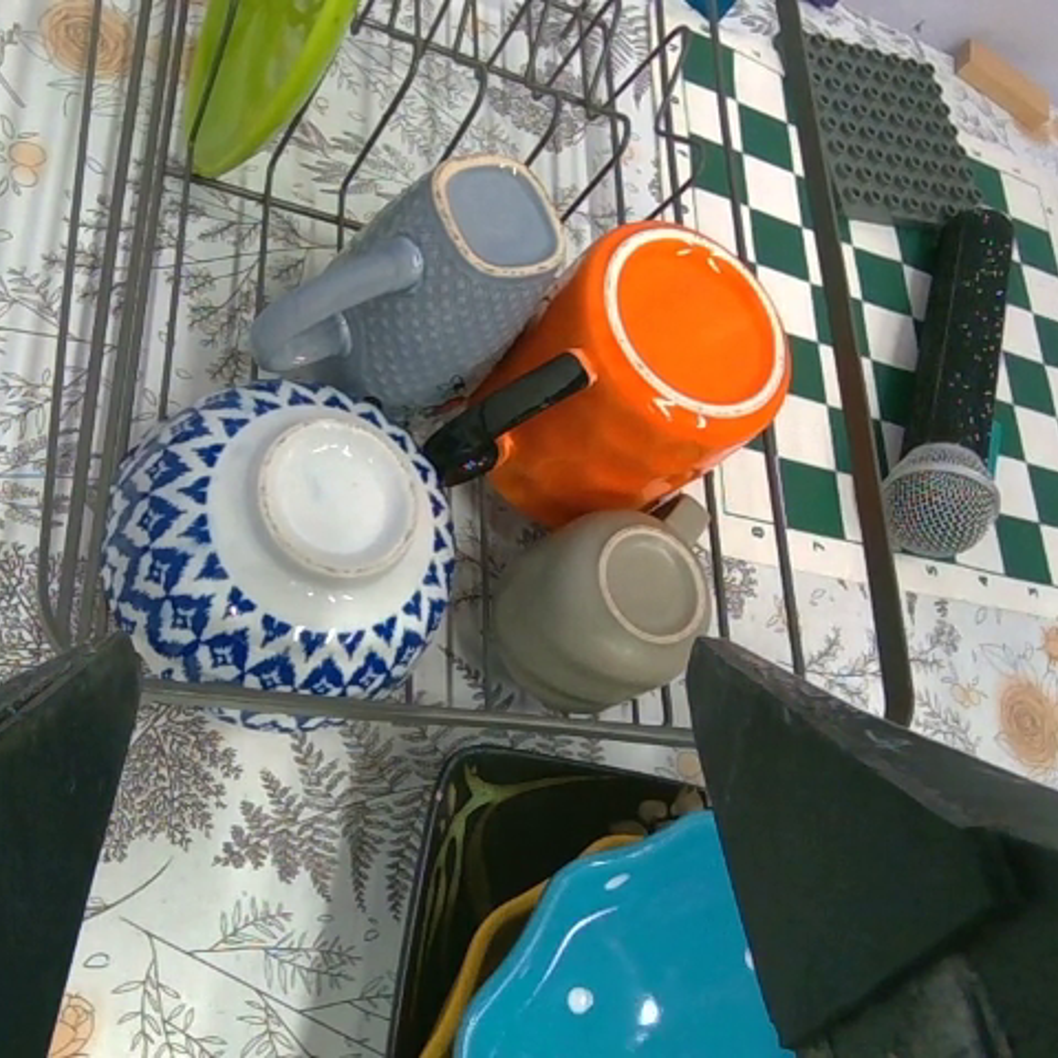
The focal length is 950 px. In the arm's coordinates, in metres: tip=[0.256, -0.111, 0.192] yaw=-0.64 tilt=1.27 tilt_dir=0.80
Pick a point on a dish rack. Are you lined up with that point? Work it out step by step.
Dish rack: at (574, 60)
Going straight down, the gripper lands at: (187, 785)
Gap right in the image ≈ 0.164 m
Gap up in the image ≈ 0.376 m
Image right, in the arm's axes = (cos(yaw), sin(yaw)) = (cos(-0.64), sin(-0.64)) = (0.802, -0.597)
Image up, in the arm's axes = (-sin(yaw), cos(yaw)) = (0.597, 0.802)
Move = gap right × image right + gap up × image up = 0.164 × (0.802, -0.597) + 0.376 × (0.597, 0.802) = (0.356, 0.204) m
Target = tip + move = (0.256, -0.111) + (0.356, 0.204) = (0.612, 0.093) m
Length of the move = √(0.356² + 0.204²) = 0.410 m
Lined up (within 0.02 m)? 0.410 ≥ 0.02, so no
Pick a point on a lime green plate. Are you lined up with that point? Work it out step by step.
Lime green plate: at (267, 54)
Going straight down, the gripper lands at: (187, 785)
Gap right in the image ≈ -0.011 m, after correcting for the viewing angle (in raw pixels, the point is right of the landing spot)
Gap up in the image ≈ 0.221 m
Image right, in the arm's axes = (cos(yaw), sin(yaw)) = (cos(-0.64), sin(-0.64)) = (0.802, -0.597)
Image up, in the arm's axes = (-sin(yaw), cos(yaw)) = (0.597, 0.802)
Move = gap right × image right + gap up × image up = -0.011 × (0.802, -0.597) + 0.221 × (0.597, 0.802) = (0.123, 0.184) m
Target = tip + move = (0.256, -0.111) + (0.123, 0.184) = (0.379, 0.073) m
Length of the move = √(0.123² + 0.184²) = 0.221 m
Lined up (within 0.02 m)? 0.221 ≥ 0.02, so no
